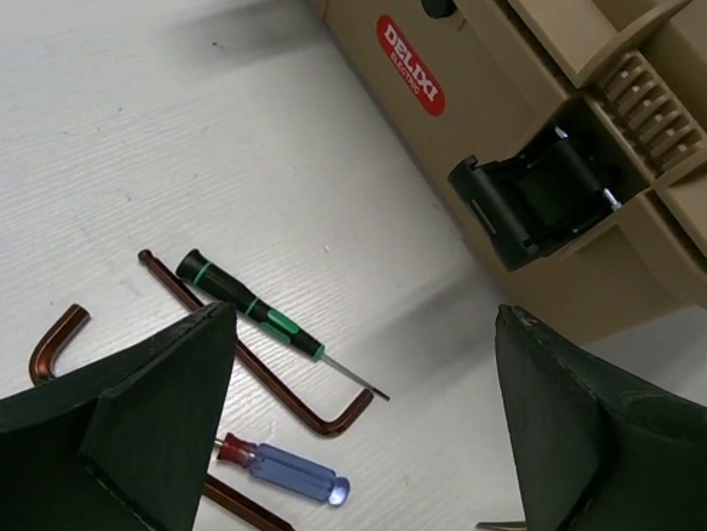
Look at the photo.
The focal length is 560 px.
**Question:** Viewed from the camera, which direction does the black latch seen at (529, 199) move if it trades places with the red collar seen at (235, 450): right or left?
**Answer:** left

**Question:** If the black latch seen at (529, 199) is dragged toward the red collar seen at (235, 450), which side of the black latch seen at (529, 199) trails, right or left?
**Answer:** right

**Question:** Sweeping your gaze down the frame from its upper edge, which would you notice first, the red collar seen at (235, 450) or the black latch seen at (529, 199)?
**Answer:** the black latch

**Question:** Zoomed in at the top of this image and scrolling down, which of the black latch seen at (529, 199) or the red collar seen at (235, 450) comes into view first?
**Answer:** the black latch

